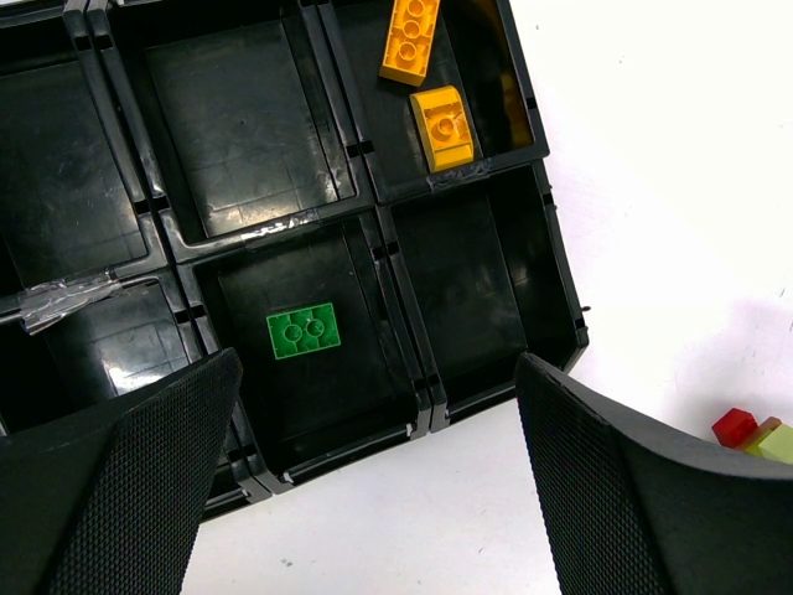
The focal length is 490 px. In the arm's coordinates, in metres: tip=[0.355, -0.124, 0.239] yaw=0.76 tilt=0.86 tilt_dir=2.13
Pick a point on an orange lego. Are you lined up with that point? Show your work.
Orange lego: pixel (414, 17)
Where the gripper would land if lowered straight down: (322, 312)
Offset right in the image ≈ 0.062 m
Offset up in the image ≈ 0.214 m
Image right, in the arm's axes = (cos(yaw), sin(yaw)) = (cos(0.76), sin(0.76)) = (0.725, 0.689)
Image up, in the arm's axes = (-sin(yaw), cos(yaw)) = (-0.689, 0.725)
Move = offset right · image right + offset up · image up = 0.062 · (0.725, 0.689) + 0.214 · (-0.689, 0.725) = (-0.102, 0.198) m
New position = tip + move = (0.355, -0.124) + (-0.102, 0.198) = (0.253, 0.074) m
Length of the move = √((-0.102)² + 0.198²) = 0.223 m
Lined up (within 0.02 m)? 0.223 ≥ 0.02, so no
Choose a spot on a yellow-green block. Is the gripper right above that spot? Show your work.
Yellow-green block: pixel (777, 446)
Where the gripper would land if lowered straight down: (322, 312)
Offset right in the image ≈ 0.387 m
Offset up in the image ≈ -0.114 m
Image right, in the arm's axes = (cos(yaw), sin(yaw)) = (cos(0.76), sin(0.76)) = (0.725, 0.689)
Image up, in the arm's axes = (-sin(yaw), cos(yaw)) = (-0.689, 0.725)
Move = offset right · image right + offset up · image up = 0.387 · (0.725, 0.689) + (-0.114) · (-0.689, 0.725) = (0.359, 0.184) m
New position = tip + move = (0.355, -0.124) + (0.359, 0.184) = (0.714, 0.060) m
Length of the move = √(0.359² + 0.184²) = 0.403 m
Lined up (within 0.02 m)? 0.403 ≥ 0.02, so no
